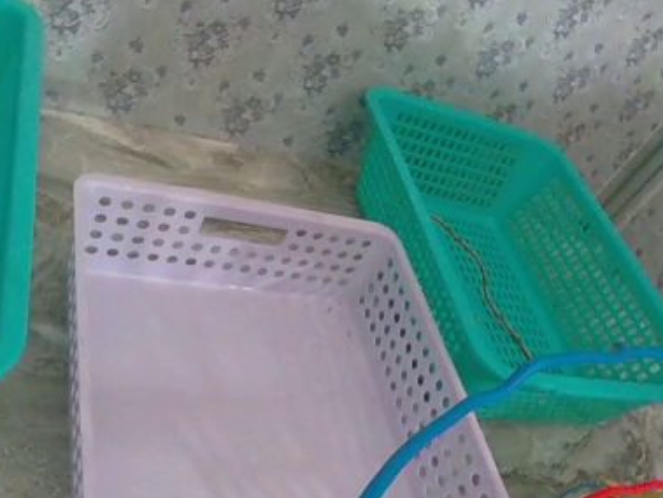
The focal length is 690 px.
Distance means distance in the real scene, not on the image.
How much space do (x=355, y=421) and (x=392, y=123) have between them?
320 millimetres

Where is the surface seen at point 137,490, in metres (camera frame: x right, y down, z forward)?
(-0.117, 0.145, 0.401)

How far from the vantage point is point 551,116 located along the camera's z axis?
0.813m

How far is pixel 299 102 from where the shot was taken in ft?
2.278

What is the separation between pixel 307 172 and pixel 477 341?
12.24 inches

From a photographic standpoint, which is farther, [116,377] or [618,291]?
[618,291]

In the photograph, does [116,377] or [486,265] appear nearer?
[116,377]

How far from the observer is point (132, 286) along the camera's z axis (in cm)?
51.0

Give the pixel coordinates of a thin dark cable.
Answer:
(504, 318)

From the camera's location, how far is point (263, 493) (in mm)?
436

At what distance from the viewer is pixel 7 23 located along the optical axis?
51.2 centimetres

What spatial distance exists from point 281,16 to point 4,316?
395mm

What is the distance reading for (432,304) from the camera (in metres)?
0.536

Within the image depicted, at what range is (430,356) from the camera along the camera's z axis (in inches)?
19.31

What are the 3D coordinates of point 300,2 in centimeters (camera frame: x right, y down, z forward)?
(-2.7, -21.3, 61.7)

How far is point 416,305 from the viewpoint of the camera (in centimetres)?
51.2

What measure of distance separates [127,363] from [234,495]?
0.115 metres

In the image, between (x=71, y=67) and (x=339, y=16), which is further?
(x=339, y=16)
